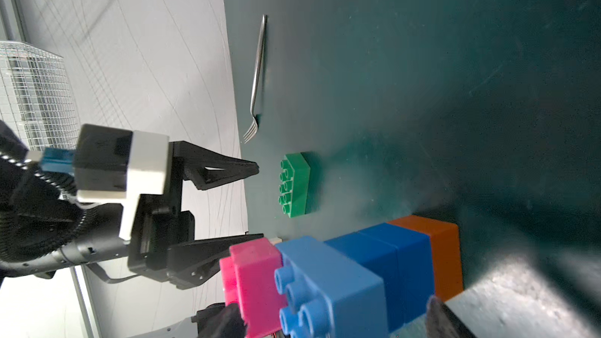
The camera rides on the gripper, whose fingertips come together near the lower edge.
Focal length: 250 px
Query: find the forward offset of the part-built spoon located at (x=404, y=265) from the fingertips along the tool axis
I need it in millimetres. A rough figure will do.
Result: 18 mm
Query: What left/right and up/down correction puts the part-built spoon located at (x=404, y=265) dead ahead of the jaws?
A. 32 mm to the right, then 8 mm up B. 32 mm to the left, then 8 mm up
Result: A
